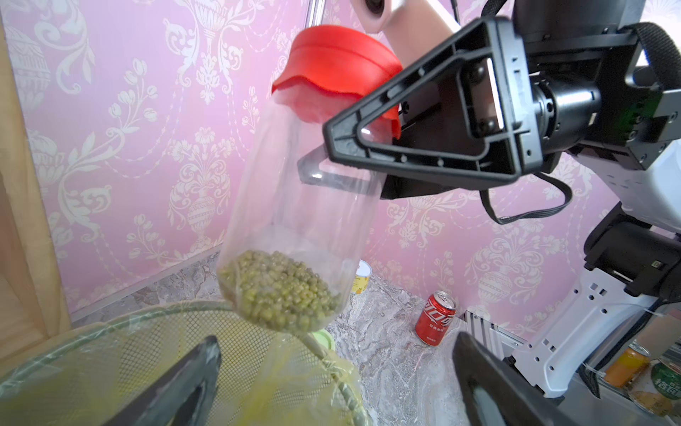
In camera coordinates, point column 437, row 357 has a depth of 0.566 m.
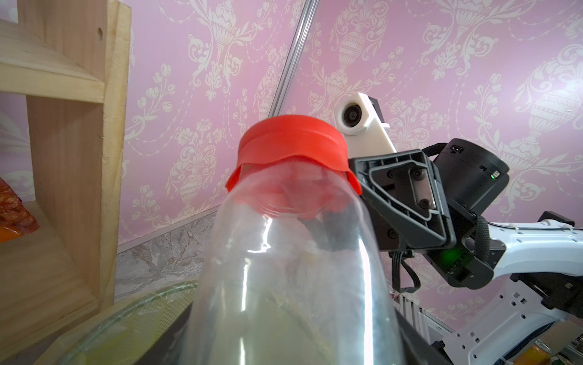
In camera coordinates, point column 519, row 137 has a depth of 0.553 m.
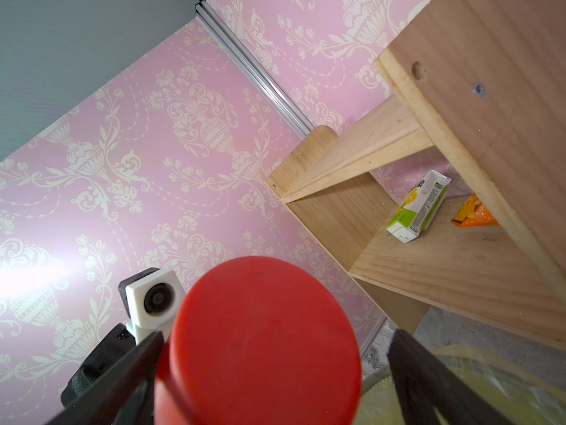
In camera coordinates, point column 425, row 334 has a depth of 0.554 m.
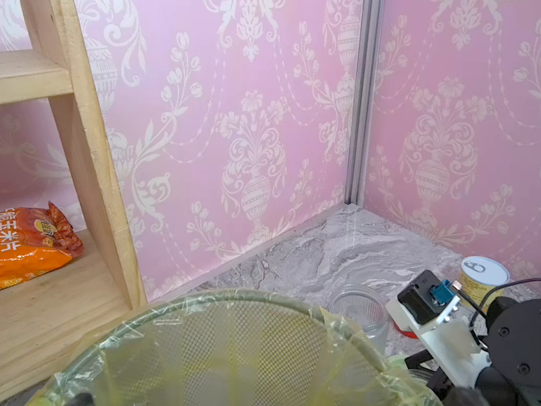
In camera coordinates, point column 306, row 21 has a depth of 0.709 m.
